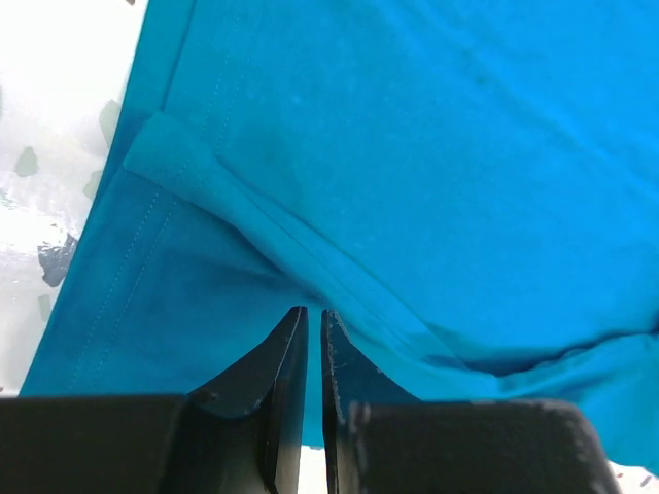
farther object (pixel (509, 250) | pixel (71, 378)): Pixel (509, 250)
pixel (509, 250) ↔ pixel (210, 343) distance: 16.3 centimetres
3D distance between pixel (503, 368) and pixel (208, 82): 22.9 centimetres
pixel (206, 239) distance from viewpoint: 15.1 centimetres
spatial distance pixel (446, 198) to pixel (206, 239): 11.2 centimetres
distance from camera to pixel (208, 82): 13.7 centimetres
